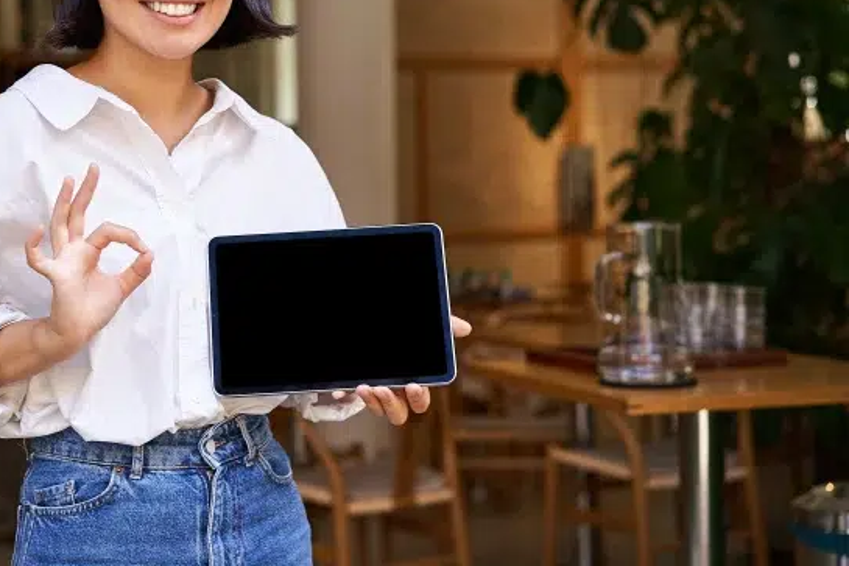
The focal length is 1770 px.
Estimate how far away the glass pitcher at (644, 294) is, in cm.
386.7
